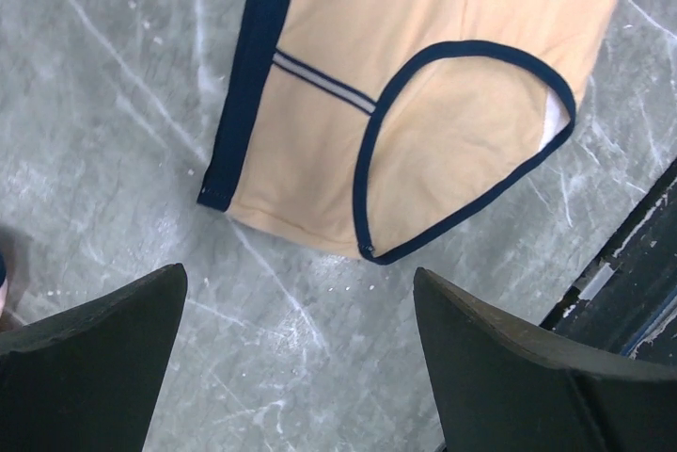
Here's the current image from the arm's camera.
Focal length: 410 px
Question: From the camera's perspective, should a hand pushing the navy hem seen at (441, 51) sideways toward the gripper start on its left or right side?
1) left
2) right
Answer: 2

Question: If every pixel's y were replaced by height minus y, which side would the navy hem land on, right or left?
1) right
2) left
Answer: 1

